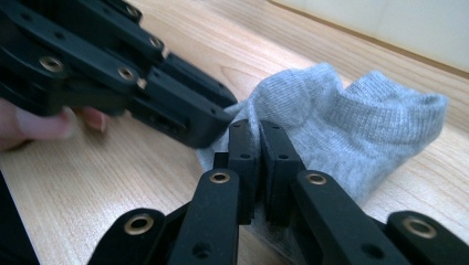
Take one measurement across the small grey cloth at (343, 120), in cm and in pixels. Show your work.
True size ≈ 5.9 cm
Endpoints: (263, 81), (412, 155)
Apparent size = √((412 − 263)² + (155 − 81)²) = 166 px
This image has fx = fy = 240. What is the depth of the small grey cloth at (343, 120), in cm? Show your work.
Depth = focal length × true size / apparent size = 240 × 5.9 / 166 = 8.5 cm
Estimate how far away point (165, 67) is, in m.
0.11
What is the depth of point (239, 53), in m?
0.17
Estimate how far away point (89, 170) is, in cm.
13.0
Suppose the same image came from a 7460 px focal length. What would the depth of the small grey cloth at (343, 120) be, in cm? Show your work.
Depth = focal length × true size / apparent size = 7460 × 5.9 / 166 = 265.1 cm
